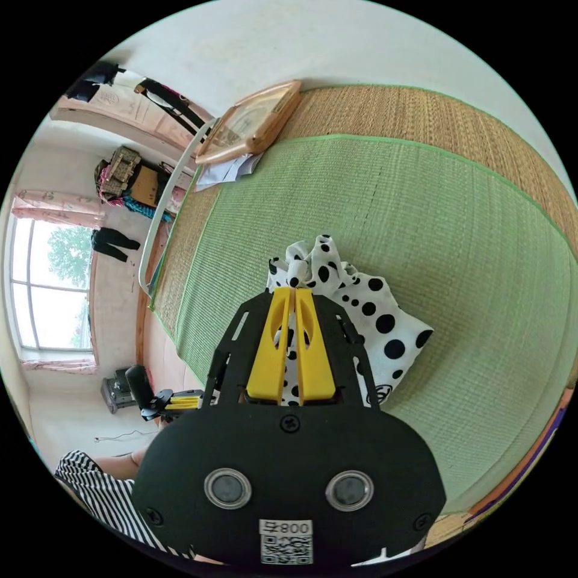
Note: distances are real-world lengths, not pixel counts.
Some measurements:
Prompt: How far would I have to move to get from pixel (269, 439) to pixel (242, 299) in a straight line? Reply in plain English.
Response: About 28 cm apart.

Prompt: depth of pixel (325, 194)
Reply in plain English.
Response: 24 cm.

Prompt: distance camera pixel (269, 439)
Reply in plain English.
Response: It's 4 cm away.

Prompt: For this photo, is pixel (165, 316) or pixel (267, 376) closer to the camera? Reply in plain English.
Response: Pixel (267, 376), it seems.

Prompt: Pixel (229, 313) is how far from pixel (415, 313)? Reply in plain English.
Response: It comes to 31 cm.

